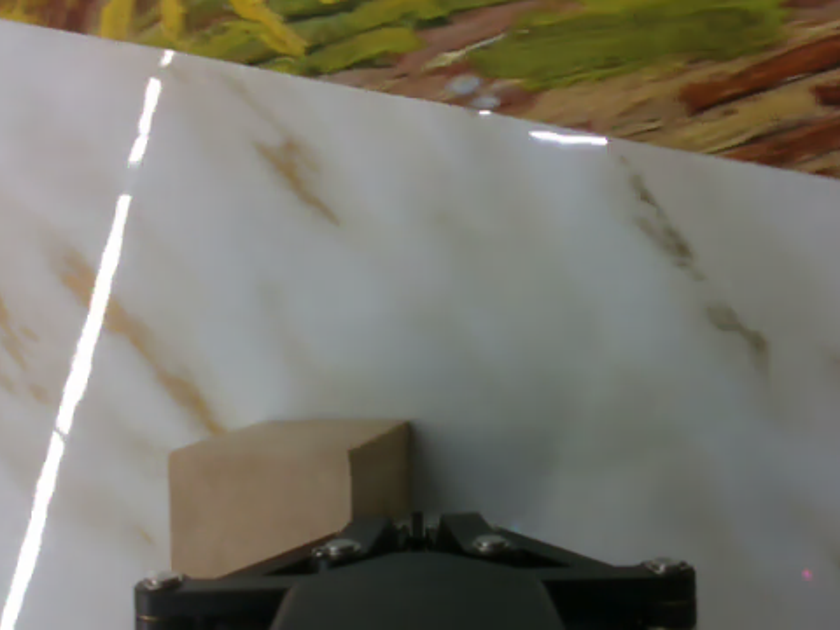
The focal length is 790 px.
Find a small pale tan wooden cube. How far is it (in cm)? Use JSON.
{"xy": [273, 482], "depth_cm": 22.7}
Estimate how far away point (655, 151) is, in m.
0.261
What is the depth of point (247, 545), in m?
0.225
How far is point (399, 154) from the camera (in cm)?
28.3
